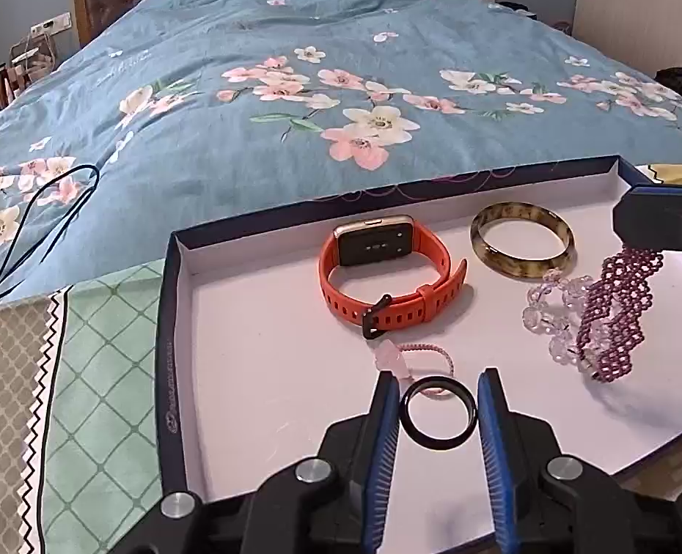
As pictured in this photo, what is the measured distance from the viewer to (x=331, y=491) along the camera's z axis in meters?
0.076

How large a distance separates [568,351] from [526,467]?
0.131m

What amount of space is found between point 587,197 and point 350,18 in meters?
1.156

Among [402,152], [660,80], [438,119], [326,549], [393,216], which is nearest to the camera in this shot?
[326,549]

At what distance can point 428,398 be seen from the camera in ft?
0.598

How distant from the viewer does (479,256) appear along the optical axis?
24.1 centimetres

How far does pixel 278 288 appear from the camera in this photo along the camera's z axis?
237 mm

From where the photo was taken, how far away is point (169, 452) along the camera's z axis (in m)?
0.145

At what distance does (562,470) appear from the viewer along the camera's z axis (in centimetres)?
7.1

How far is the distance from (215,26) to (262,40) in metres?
0.273

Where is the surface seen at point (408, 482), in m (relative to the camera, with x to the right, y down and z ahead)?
(0.022, 0.077, 0.156)

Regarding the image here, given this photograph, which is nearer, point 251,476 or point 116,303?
point 251,476

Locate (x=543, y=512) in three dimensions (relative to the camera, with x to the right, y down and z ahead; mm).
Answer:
(34, 43, 66)

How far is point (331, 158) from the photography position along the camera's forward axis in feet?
1.475

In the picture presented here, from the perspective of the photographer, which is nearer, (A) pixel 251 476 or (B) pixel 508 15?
(A) pixel 251 476

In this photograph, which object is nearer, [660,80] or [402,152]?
[402,152]

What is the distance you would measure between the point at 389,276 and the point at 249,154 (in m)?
0.281

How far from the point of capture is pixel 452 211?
10.29 inches

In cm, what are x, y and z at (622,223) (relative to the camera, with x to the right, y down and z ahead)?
(9.1, -1.8, 12.7)

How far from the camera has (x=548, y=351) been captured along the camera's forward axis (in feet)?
0.629

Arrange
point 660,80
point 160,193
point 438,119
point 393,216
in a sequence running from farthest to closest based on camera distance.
point 660,80
point 438,119
point 160,193
point 393,216

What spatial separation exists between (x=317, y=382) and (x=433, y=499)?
71 millimetres
